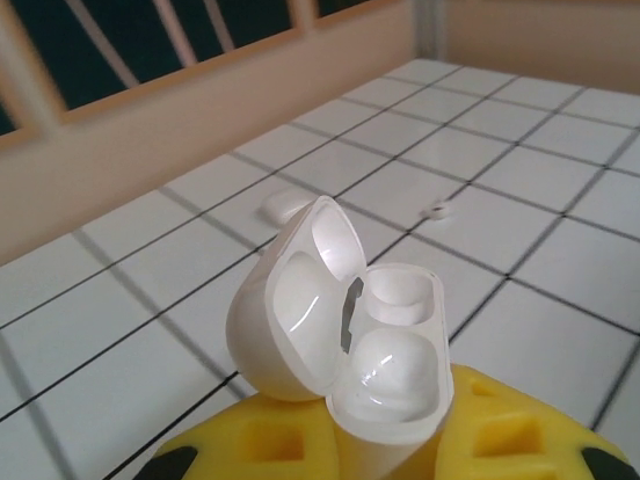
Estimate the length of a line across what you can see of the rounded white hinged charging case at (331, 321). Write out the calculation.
Actual size ≈ 4.0 cm
Edges: (255, 265), (447, 407)
Size in the image = √((447 - 255)² + (407 - 265)²) = 239 px
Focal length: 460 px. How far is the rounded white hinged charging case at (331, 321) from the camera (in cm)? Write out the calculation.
Depth = focal length × actual size / size in the image = 460 × 4.0 / 239 = 7.7 cm
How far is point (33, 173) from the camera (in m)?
0.45
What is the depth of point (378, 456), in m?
0.07
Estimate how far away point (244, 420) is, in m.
0.07
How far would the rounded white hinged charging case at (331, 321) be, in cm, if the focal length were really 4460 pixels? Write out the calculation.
Depth = focal length × actual size / size in the image = 4460 × 4.0 / 239 = 74.6 cm
